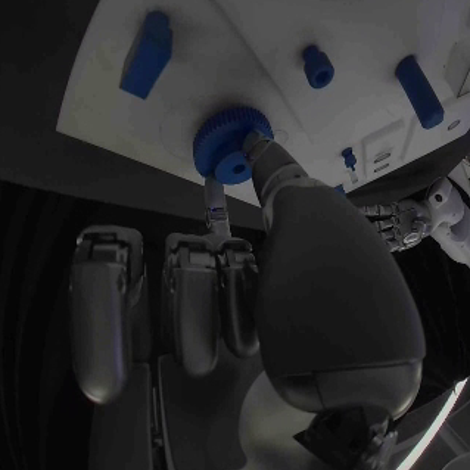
What is the longest dimension of the small blue knob located at (318, 68)? In inches, please. Tell me briefly.
Around 0.7 in, longest side.

Is it the small blue knob located at (318, 68) or the blue gear located at (218, 145) that's farther from the camera? Answer in a sentence.
The blue gear is farther.

